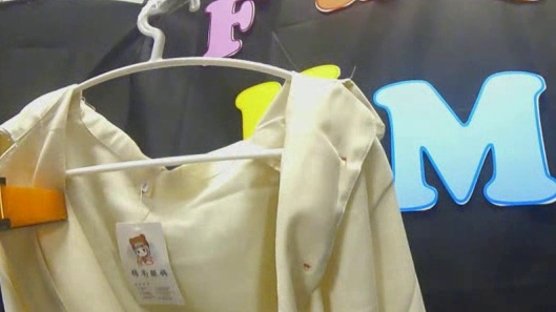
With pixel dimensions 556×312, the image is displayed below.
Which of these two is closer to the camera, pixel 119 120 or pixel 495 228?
pixel 495 228

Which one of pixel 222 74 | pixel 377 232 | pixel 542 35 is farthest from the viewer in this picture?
pixel 222 74

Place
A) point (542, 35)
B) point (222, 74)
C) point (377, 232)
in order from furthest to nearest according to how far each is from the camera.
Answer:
point (222, 74) > point (542, 35) > point (377, 232)

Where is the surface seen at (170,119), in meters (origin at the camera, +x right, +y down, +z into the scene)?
(-0.360, -0.152, 1.082)

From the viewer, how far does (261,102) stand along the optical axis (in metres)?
0.91

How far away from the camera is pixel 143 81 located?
3.818 ft

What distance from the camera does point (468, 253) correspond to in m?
0.57

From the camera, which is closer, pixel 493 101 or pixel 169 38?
pixel 493 101

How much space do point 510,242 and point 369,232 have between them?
48.0cm

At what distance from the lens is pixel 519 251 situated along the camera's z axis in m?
0.51

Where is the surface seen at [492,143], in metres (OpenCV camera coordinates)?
(0.412, -0.049, 0.570)

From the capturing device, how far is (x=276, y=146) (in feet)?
0.89

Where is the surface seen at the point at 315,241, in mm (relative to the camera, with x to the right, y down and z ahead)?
(26, 69, 233)

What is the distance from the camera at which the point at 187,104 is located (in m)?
1.06

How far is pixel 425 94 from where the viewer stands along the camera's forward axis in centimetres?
66.4

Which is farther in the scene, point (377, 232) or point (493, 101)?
point (493, 101)

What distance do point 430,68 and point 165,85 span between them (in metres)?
0.85

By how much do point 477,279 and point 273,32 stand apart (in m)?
0.91

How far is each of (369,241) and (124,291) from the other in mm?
237

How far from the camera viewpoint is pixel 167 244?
0.891ft

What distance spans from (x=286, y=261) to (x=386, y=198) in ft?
0.33

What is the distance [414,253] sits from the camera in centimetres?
62.8

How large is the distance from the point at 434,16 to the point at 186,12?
0.91 metres
